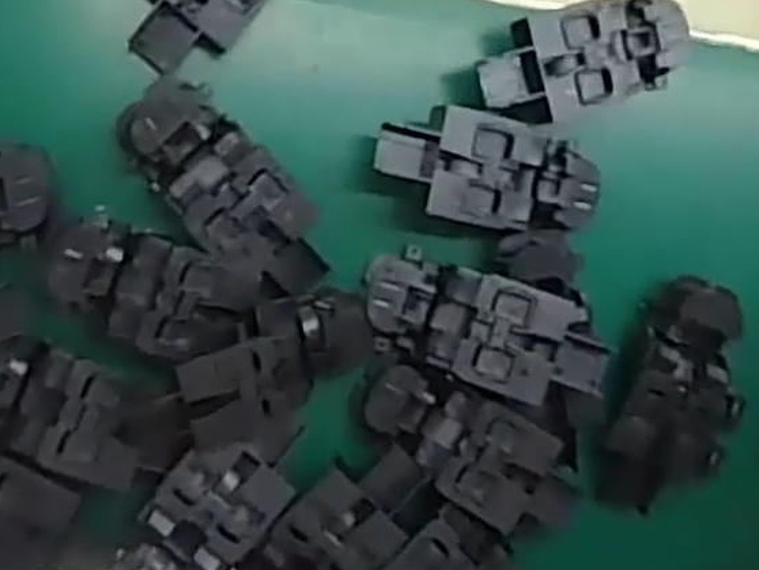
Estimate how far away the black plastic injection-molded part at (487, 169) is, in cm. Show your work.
Edge pixels: (374, 147), (599, 195)
Physical span ≈ 9.4 cm
Apparent span = √((599 - 374)² + (195 - 147)²) = 230 px
Focal length ≈ 940 px
Depth = focal length × physical span / apparent span = 940 × 9.4 / 230 = 38.4 cm
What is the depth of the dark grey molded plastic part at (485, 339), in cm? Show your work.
Edge pixels: (363, 289), (606, 370)
Physical span ≈ 10.4 cm
Apparent span = √((606 - 363)² + (370 - 289)²) = 256 px
Depth = focal length × physical span / apparent span = 940 × 10.4 / 256 = 38.2 cm
